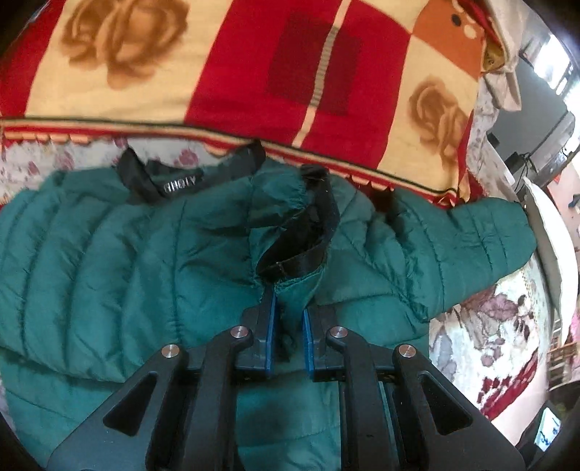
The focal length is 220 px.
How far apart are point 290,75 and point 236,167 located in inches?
5.19

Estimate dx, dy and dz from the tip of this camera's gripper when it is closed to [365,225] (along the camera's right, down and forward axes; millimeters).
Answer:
(86, -48, 106)

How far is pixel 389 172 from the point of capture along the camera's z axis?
0.321 meters

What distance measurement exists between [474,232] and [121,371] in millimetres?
468

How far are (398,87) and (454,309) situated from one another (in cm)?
35.4

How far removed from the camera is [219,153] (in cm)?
24.1

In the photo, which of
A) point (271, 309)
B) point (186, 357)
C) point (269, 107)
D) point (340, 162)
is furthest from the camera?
point (340, 162)

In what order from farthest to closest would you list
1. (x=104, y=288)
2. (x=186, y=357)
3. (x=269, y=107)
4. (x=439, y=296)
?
(x=269, y=107)
(x=439, y=296)
(x=104, y=288)
(x=186, y=357)

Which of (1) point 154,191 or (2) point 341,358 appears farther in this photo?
(1) point 154,191

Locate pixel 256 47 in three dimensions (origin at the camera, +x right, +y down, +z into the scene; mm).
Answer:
(-36, -221, 188)

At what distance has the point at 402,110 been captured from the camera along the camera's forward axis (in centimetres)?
27.9

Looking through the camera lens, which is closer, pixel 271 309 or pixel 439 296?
pixel 271 309

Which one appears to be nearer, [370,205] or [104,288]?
[104,288]

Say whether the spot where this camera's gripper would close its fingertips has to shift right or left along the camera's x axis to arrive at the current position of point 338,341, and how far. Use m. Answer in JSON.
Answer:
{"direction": "right", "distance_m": 0.019}

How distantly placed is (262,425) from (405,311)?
0.155m

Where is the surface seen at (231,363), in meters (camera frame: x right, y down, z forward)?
(-0.018, 0.041, 0.063)

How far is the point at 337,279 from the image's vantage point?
0.191 metres

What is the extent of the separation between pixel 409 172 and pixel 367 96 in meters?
0.143

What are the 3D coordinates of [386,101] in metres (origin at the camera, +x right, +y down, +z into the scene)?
(0.150, -0.206, 0.269)

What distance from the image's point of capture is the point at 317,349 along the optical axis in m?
0.073

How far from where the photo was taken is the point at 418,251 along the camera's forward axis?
194 mm

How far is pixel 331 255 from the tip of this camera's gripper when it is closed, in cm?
8.9

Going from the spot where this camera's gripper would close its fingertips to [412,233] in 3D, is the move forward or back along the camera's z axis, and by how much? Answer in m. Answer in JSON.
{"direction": "forward", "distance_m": 0.076}

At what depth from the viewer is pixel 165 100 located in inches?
7.17

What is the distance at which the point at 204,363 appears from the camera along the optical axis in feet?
0.199

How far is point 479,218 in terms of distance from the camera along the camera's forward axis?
10.94 inches

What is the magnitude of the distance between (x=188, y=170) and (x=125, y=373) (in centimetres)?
20.7
